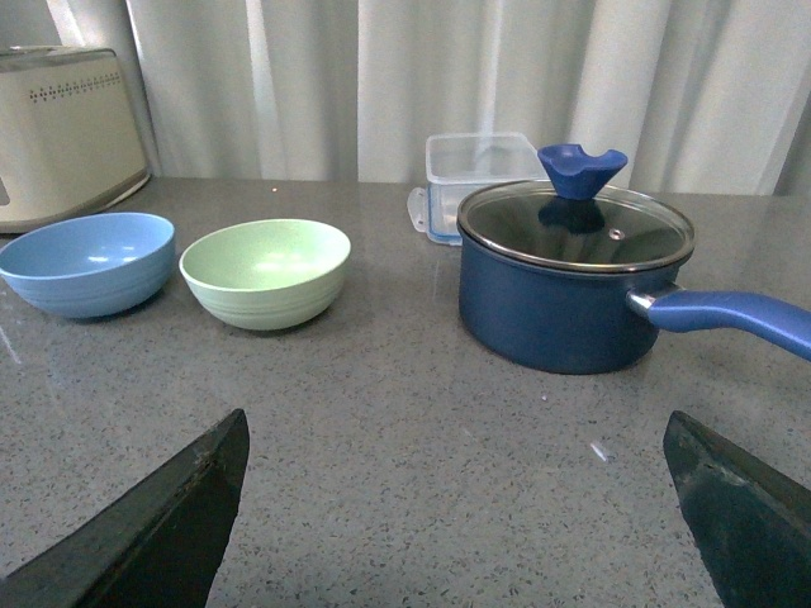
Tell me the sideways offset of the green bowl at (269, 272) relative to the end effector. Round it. Maybe 14 cm left.
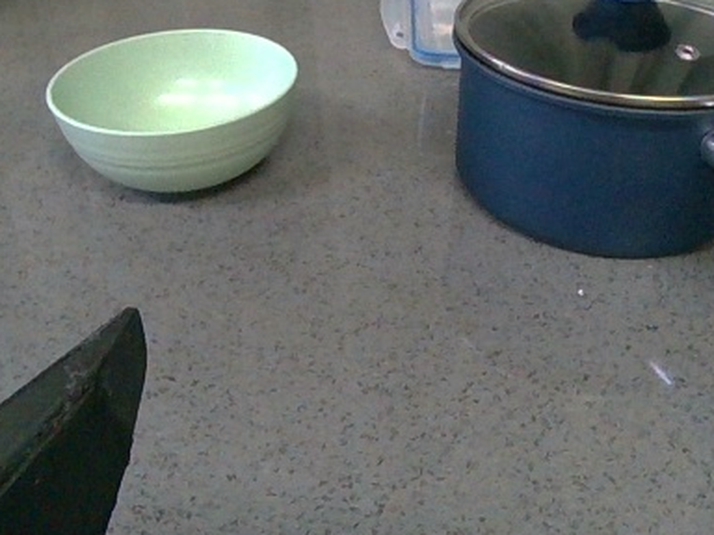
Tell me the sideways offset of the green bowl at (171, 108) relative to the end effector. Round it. Maybe 14 cm left.
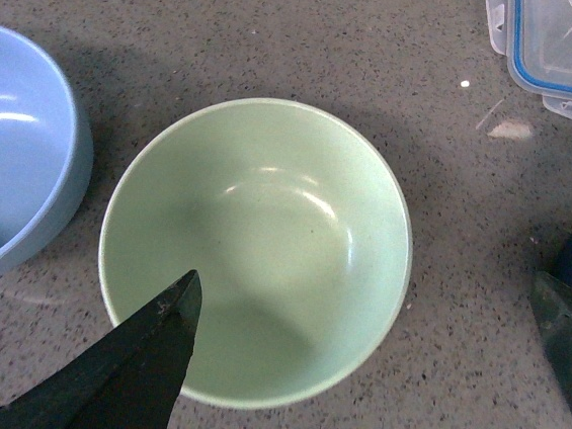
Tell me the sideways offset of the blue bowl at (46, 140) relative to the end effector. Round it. Maybe 17 cm left.
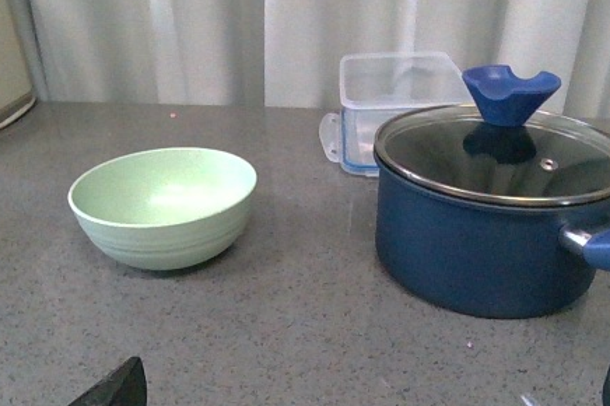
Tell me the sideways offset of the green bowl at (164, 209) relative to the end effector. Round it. Maybe 14 cm left.
